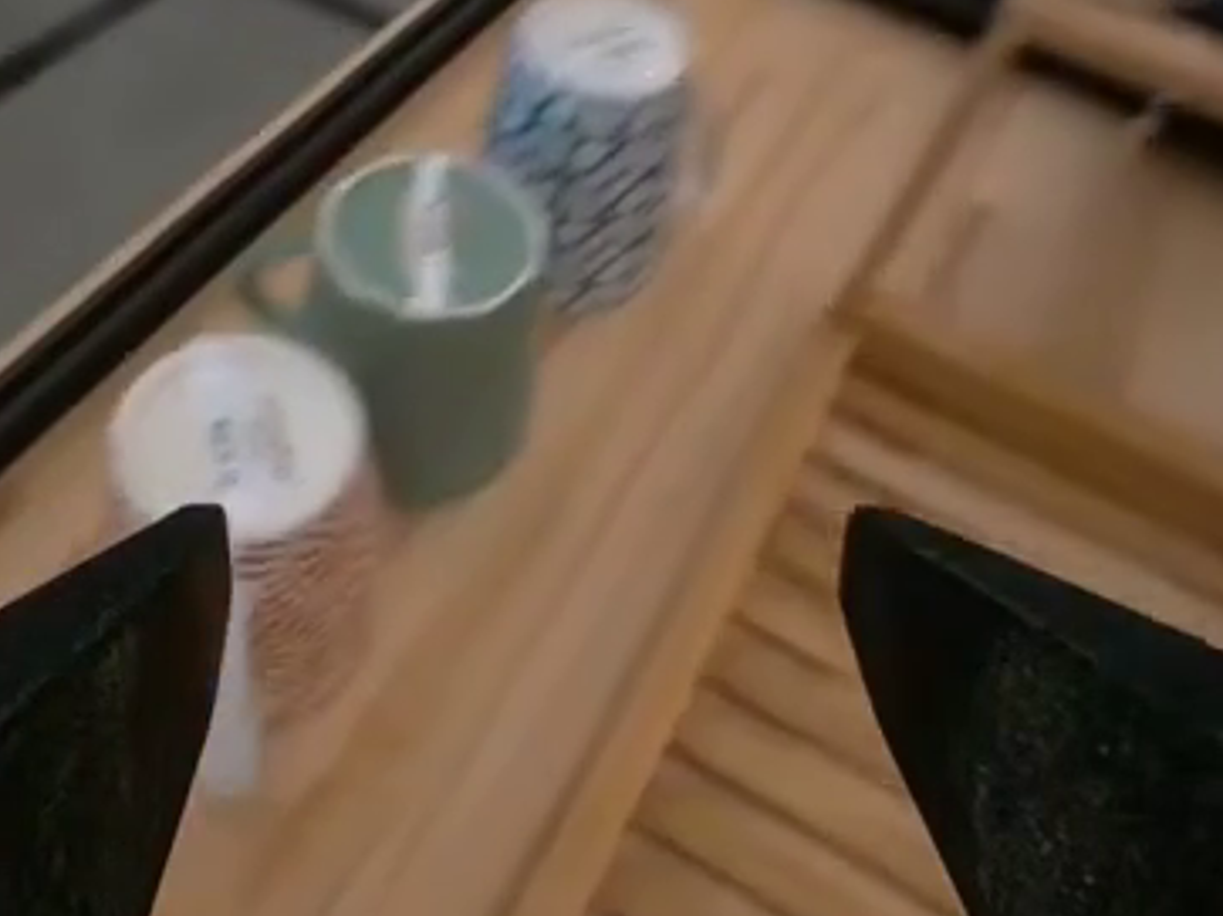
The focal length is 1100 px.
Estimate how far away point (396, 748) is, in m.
0.341
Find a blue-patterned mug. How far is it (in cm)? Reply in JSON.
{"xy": [596, 106], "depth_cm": 39.0}
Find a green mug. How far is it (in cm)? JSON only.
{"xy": [417, 312], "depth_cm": 33.0}
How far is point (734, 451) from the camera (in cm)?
42.2
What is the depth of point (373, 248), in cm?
34.3
